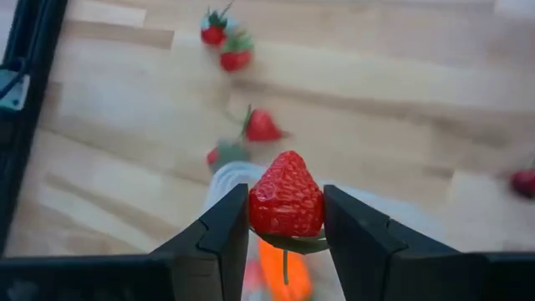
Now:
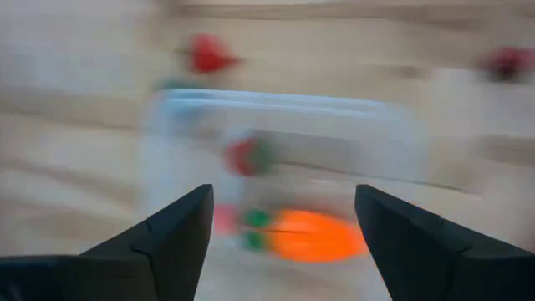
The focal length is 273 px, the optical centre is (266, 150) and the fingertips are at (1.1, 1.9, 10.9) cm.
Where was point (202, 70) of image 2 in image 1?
[251, 139]
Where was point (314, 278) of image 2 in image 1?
out of view
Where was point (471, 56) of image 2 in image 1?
[494, 169]
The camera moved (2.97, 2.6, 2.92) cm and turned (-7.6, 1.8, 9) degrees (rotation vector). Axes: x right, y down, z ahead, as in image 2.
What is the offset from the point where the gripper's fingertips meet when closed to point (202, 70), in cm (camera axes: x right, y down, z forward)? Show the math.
In image 1: (251, 139)
Lens distortion: small
Corrected for the turn = (251, 139) rotated by (7.6, -1.8, -9) degrees = (238, 106)
Shift in x = 238 - 202 = 36 px
Pixels from centre = 238 - 266 = -28 px
Depth = (focal length * move right - pixels from centre * move ahead) / shift = (273 * 2.97 - (-28) * 2.92) / 36 = (810.81 - (-81.76)) / 36 = 892.57 / 36 = 24.8 cm
Right of the camera = (x - centre x) * depth / focal length = (202 - 266) * 24.8 / 273 = -5.8 cm
Down from the camera = (y - centre y) * depth / focal length = (70 - 150) * 24.8 / 273 = -7.3 cm
Offset = (right, down, depth) - fingertips = (-5.8, -7.3, 24.8) - (1.1, 1.9, 10.9) = (-6.9, -9.2, 13.9) cm
Between the fingers? no
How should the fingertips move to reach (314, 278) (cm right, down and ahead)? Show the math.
In image 1: out of view, so can't triangulate
Estimated depth ≈ 23.6 cm
Right of the camera = (x - centre x) * depth / focal length = (314 - 266) * 23.6 / 273 = 4.1 cm
Down from the camera = (y - centre y) * depth / focal length = (278 - 150) * 23.6 / 273 = 11.1 cm
Offset = (right, down, depth) - fingertips = (4.1, 11.1, 23.6) - (1.1, 1.9, 10.9) = (3.0, 9.2, 12.7) cm
Between the fingers? no
